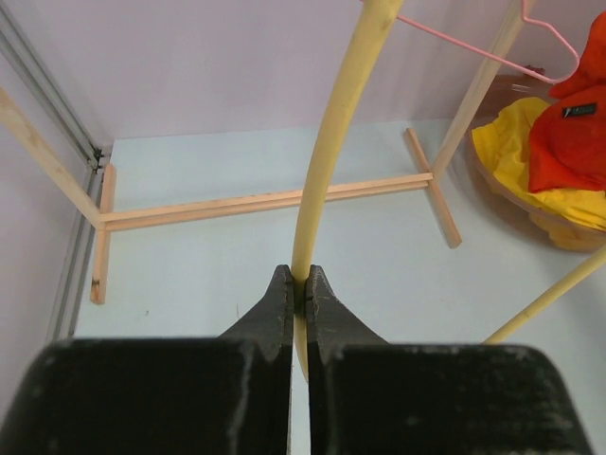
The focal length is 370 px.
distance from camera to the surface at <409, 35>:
628mm
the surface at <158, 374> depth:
33mm
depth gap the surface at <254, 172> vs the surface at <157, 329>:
155mm
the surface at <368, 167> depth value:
732mm
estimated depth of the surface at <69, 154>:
693mm
